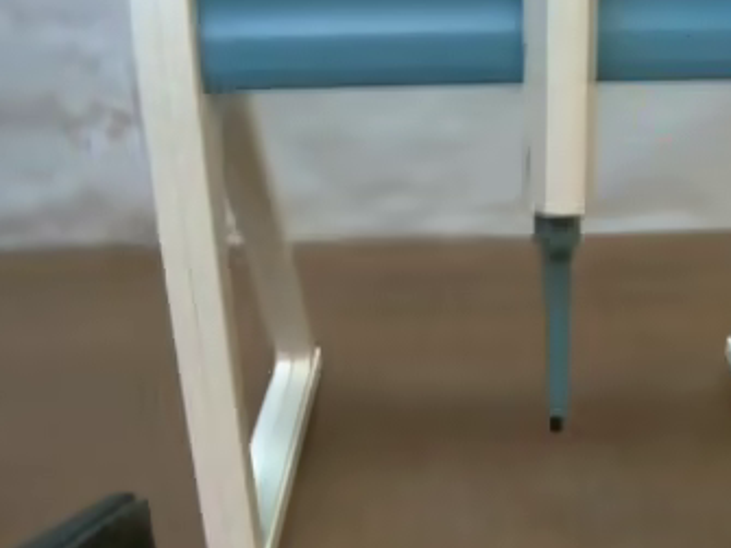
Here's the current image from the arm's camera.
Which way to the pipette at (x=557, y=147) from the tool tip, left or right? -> Confirmed: right.
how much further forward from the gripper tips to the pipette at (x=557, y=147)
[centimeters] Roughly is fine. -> 17 centimetres ahead.
